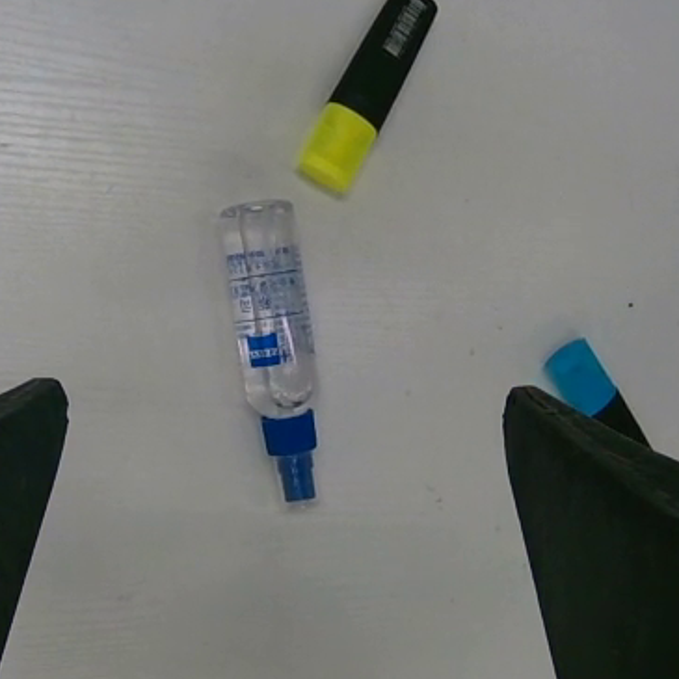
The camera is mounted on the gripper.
How far ahead of the fingertips is the yellow highlighter, measured along the gripper's pointing direction in millimeters? Leave out the unit.
196

I need to line up with the yellow highlighter. How far sideways in millimeters? Leave out the unit. Count left as positive.
-27

How much does the wrist need to advance for the fingertips to be even with the blue cap at 577,372 in millimeters? Leave out the unit.
123

Relative to the gripper, how far over to the left or right is the blue cap at 577,372 in millimeters? Leave out the unit. Use signs: + is left.
-138

